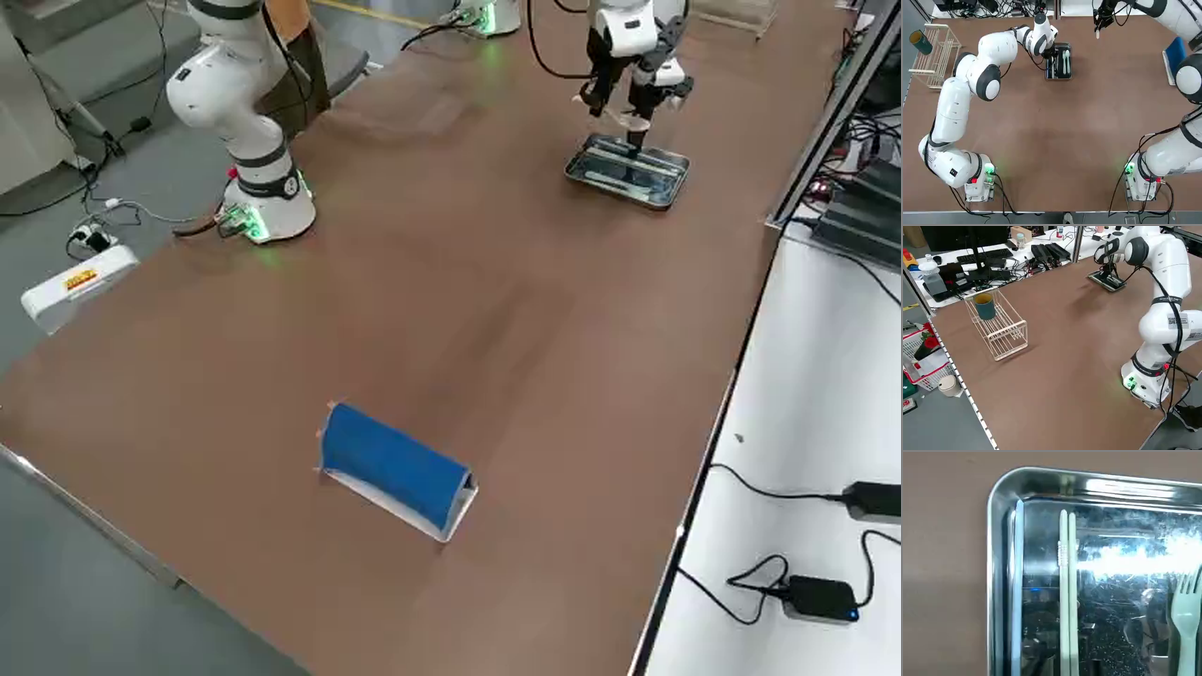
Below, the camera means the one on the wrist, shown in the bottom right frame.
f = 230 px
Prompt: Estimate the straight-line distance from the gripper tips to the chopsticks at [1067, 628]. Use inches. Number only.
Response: 1.3

